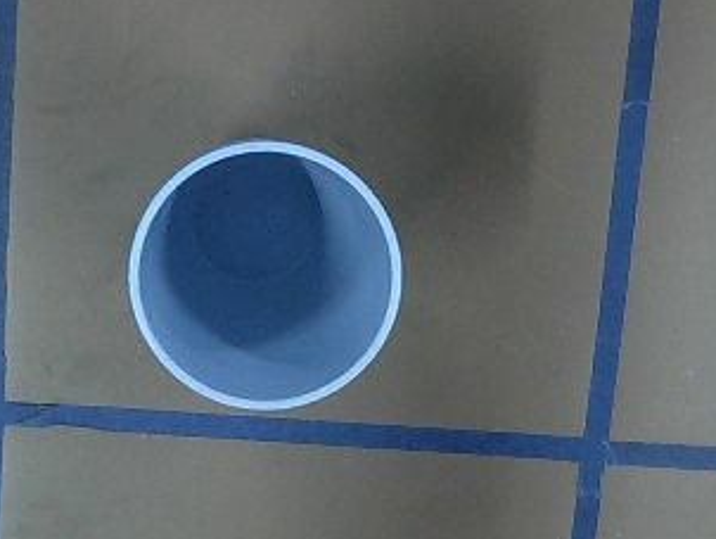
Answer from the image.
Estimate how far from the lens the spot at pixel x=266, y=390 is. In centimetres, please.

33.1 centimetres

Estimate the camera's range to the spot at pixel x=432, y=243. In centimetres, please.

42.5 centimetres

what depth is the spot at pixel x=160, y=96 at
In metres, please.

0.401 metres

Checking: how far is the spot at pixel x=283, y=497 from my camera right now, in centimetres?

43.9 centimetres

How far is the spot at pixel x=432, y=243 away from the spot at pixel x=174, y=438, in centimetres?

12.5 centimetres

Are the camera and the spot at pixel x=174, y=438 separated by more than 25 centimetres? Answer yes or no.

Yes

